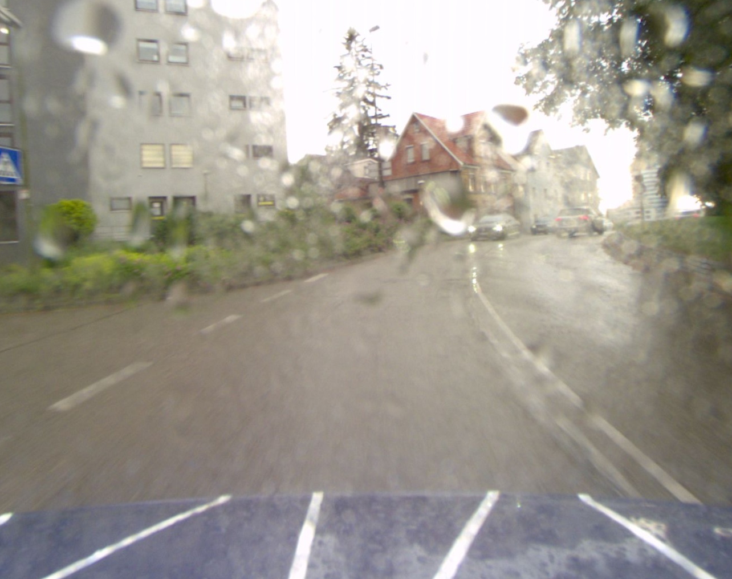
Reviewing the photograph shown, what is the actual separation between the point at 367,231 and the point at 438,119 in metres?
27.0

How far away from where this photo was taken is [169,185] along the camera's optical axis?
25860 millimetres

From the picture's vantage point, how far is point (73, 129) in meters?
23.2

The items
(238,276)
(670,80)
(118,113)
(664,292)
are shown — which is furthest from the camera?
(118,113)

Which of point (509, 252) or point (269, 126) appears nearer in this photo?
point (509, 252)

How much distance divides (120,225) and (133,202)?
1368mm

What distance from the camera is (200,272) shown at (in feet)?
40.4

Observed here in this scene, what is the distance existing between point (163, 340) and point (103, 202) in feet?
66.7

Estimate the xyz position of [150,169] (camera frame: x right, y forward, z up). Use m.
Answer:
(-11.22, 25.40, 6.16)

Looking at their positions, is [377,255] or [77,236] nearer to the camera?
[377,255]

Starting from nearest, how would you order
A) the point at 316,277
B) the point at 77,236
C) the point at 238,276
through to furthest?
the point at 238,276
the point at 316,277
the point at 77,236

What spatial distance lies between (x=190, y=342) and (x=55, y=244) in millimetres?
17332

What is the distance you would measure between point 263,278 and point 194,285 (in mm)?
2007

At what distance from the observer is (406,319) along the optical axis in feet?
28.9

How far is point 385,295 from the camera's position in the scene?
11.1 metres

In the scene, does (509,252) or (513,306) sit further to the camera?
(509,252)

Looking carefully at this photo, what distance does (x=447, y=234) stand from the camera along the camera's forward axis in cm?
3213

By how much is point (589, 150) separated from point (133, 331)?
6614cm

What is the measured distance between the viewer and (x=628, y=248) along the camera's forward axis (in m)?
16.7

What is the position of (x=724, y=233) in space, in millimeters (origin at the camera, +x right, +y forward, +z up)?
(11820, 18426, 1959)

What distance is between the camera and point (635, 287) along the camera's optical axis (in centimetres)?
1149

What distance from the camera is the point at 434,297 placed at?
10802 mm

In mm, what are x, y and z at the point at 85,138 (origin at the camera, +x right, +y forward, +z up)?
(-13752, 23541, 7315)
